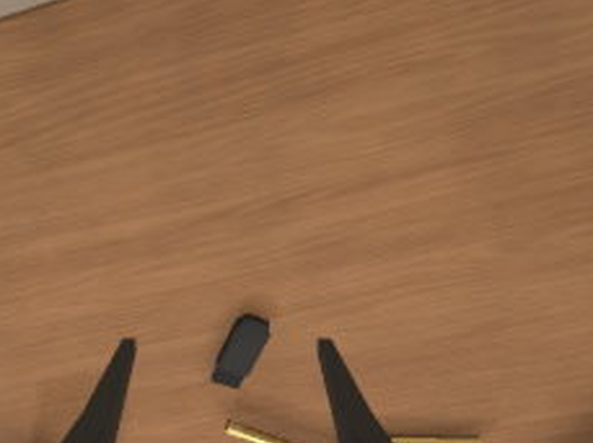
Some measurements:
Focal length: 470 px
[INFO] the point at [475, 11] distance from viewpoint: 19.7 cm
[INFO] the plug at [242, 351] compared to the point at [449, 389], nearer: The plug at [242, 351]
[INFO] the point at [358, 211] range from camera: 22.7 cm
[INFO] estimated 3D distance, the point at [358, 211] to the plug at [242, 351]: 9.5 cm
